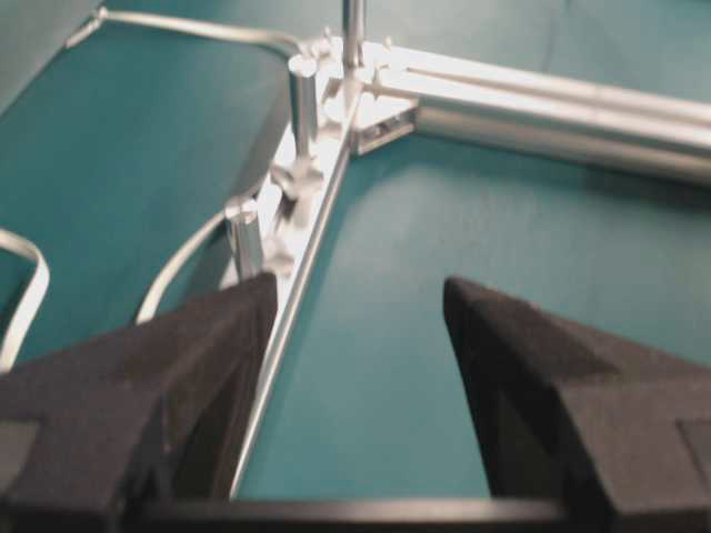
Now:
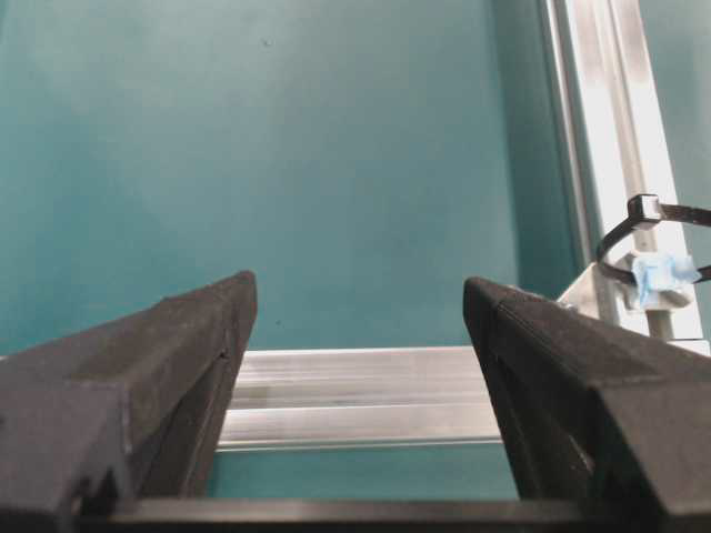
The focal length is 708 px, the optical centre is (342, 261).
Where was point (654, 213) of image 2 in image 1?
out of view
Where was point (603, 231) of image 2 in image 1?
out of view
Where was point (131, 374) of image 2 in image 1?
on the gripper
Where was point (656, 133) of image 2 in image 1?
out of view
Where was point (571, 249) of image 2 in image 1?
out of view
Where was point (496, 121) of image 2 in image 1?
out of view
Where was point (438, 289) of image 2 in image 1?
out of view
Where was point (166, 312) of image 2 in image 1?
on the gripper
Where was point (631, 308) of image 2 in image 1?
out of view
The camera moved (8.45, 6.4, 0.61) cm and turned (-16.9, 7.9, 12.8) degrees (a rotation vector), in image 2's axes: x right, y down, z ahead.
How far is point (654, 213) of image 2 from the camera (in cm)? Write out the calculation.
In image 1: out of view, so can't triangulate
Depth by eye: about 17.8 cm
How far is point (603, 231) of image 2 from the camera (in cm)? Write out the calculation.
In image 1: out of view, so can't triangulate
Depth by eye: about 25.5 cm
